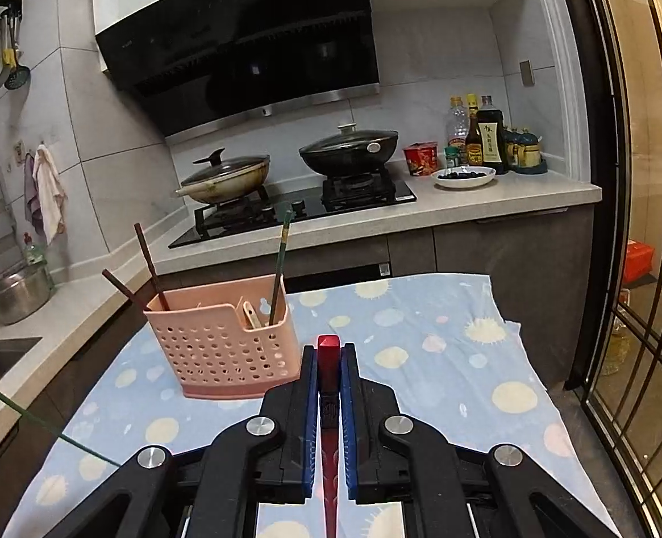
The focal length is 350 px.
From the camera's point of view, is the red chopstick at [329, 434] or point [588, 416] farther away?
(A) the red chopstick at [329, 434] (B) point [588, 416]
(B) point [588, 416]
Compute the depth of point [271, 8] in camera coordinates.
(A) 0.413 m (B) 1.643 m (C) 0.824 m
(C) 0.824 m
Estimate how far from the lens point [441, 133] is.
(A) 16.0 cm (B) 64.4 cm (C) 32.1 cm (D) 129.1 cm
(D) 129.1 cm
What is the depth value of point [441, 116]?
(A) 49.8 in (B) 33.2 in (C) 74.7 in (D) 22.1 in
(A) 49.8 in
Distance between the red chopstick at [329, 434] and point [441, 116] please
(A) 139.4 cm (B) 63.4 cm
(A) 139.4 cm
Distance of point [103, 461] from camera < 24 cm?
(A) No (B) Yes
(A) No
